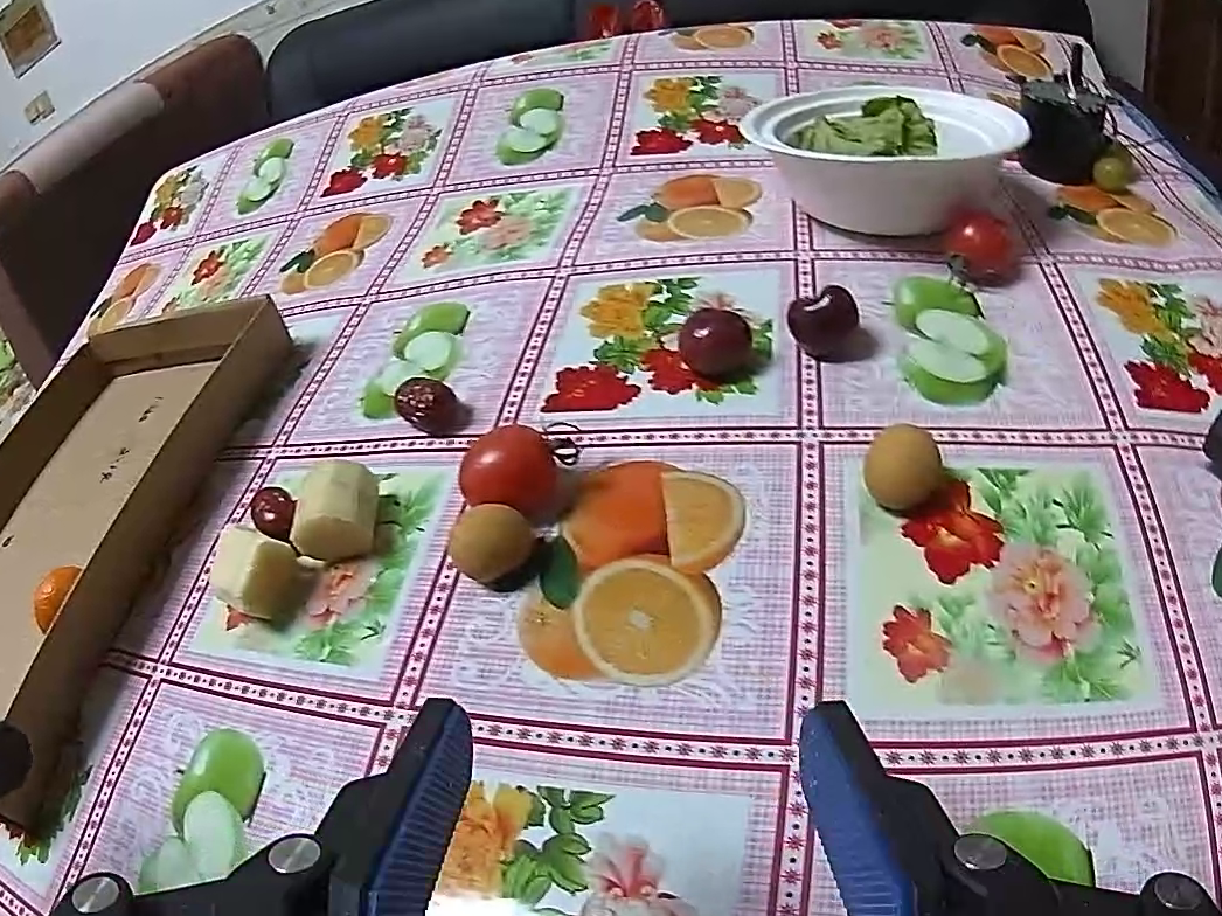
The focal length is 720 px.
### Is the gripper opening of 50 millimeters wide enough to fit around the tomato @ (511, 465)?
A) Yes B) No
A

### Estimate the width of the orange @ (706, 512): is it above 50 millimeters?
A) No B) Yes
A

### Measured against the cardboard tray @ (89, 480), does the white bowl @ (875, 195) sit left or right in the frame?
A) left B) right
B

